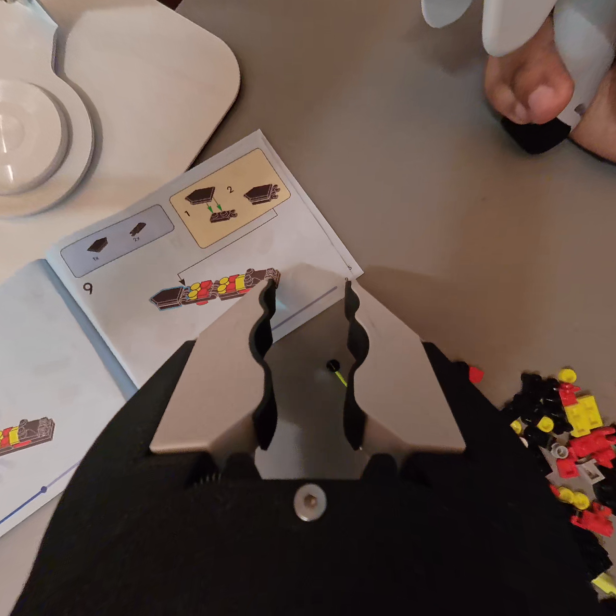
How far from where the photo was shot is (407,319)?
152 millimetres

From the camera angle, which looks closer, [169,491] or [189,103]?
[169,491]

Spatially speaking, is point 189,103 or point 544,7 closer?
point 544,7

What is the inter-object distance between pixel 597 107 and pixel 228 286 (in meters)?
0.21

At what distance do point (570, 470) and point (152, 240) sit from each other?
25.6cm

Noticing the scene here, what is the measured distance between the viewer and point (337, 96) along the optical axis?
0.544 ft

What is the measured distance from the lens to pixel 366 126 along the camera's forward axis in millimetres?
164

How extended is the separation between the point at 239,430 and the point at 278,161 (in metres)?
0.15

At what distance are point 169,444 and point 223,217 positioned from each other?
0.12 m

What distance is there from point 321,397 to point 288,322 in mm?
45

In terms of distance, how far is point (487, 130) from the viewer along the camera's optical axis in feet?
0.54

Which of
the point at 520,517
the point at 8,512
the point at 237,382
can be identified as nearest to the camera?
the point at 520,517

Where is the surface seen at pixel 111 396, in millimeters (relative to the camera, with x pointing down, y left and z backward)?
(46, 103, -146)

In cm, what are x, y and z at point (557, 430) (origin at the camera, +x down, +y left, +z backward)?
(6.6, -13.3, -14.2)

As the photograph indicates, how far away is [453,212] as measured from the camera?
0.520 feet

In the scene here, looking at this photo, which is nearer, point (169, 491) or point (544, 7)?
point (169, 491)

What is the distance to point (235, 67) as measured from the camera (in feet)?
0.54

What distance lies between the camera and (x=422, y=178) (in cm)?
16.1

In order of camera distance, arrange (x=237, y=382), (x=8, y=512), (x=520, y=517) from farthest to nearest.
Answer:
(x=8, y=512) > (x=237, y=382) > (x=520, y=517)

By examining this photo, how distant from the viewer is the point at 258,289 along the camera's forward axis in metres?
0.12

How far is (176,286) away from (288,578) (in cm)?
14.1

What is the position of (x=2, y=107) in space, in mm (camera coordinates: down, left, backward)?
(-105, 160, -151)

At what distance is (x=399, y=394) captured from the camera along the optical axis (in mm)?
75
